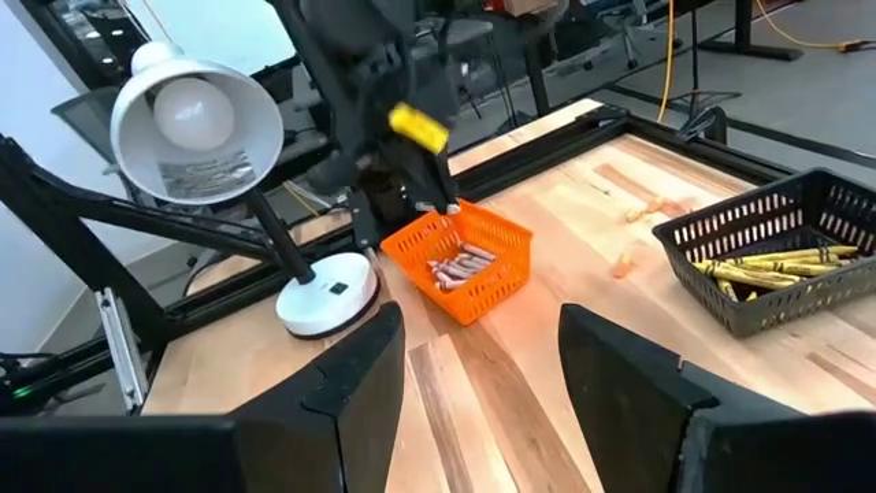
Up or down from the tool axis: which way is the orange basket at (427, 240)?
down
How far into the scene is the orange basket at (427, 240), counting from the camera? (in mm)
539 millimeters
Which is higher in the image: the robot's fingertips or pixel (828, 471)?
the robot's fingertips
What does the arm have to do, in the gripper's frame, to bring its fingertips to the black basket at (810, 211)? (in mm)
310 millimeters right, 52 millimeters down and 278 millimeters forward
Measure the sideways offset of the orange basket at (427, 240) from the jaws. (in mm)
35 millimeters left
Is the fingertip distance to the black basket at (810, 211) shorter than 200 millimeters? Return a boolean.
false
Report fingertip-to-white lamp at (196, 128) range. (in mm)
364 millimeters
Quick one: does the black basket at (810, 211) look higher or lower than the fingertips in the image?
higher
